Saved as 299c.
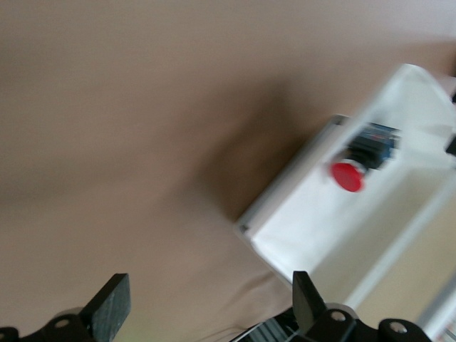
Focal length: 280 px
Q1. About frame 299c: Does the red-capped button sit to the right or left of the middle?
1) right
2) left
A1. 1

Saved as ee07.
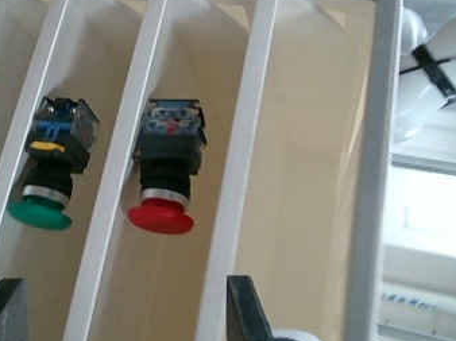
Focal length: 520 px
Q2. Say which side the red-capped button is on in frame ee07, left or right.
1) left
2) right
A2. 1

